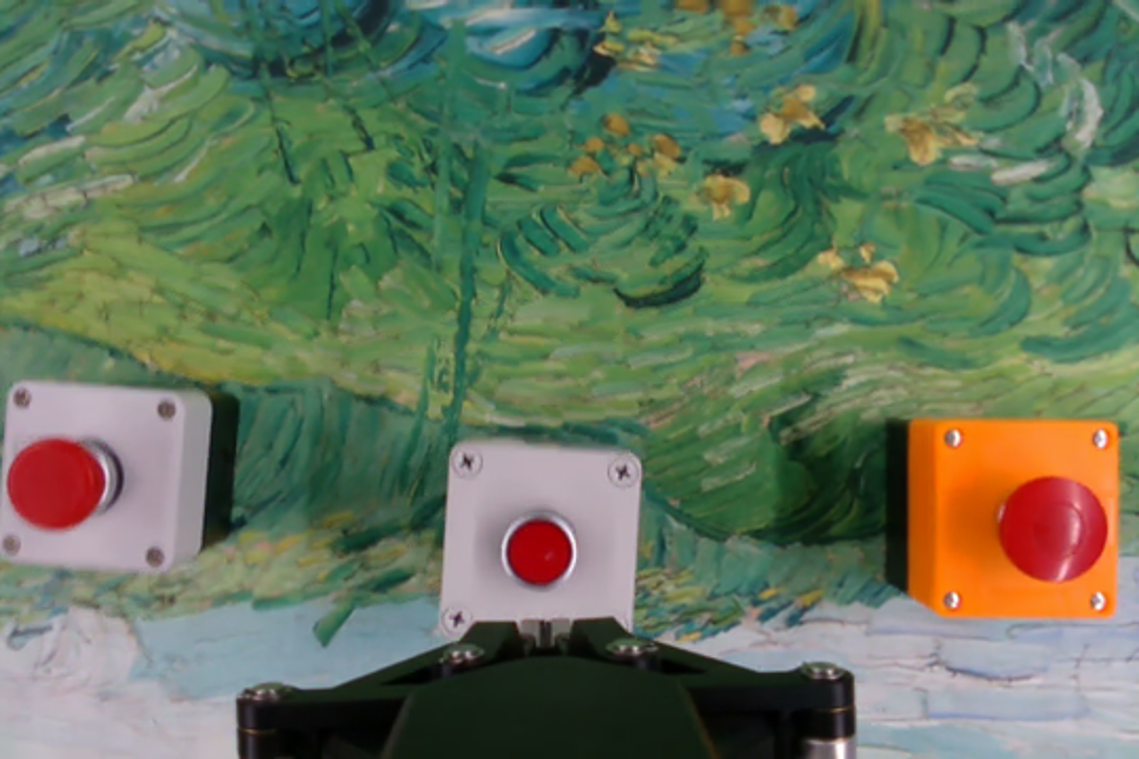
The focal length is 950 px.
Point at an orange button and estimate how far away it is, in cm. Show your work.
Pixel: (1013, 517)
Endpoints: (1013, 420), (1013, 616)
Size in the image = 616 - 420 = 196 px
Actual size ~ 7.8 cm
Distance = focal length * actual size / size in the image = 950 * 7.8 / 196 = 37.8 cm
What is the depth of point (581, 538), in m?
0.36
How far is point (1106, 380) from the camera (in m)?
0.44
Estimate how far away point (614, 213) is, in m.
0.45
